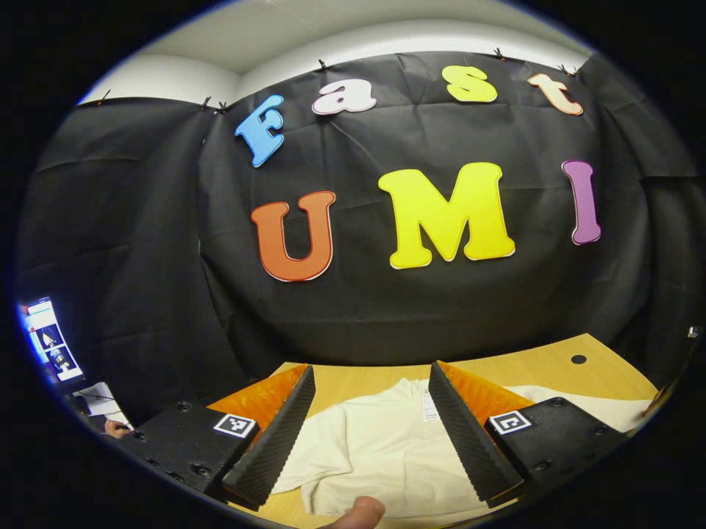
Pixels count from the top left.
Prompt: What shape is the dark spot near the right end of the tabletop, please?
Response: Round or oval

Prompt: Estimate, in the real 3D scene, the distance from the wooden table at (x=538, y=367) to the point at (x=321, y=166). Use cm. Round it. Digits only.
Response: 91

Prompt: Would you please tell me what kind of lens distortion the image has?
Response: Fisheye, with dark corners

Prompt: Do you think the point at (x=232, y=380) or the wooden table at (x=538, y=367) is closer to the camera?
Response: wooden table at (x=538, y=367)

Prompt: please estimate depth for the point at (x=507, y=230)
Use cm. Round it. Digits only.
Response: 51

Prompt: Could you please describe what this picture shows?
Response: A fisheye view shows two black gripper jaws above a cream garment on a wooden table, with colourful letters on a black cloth backdrop behind it.

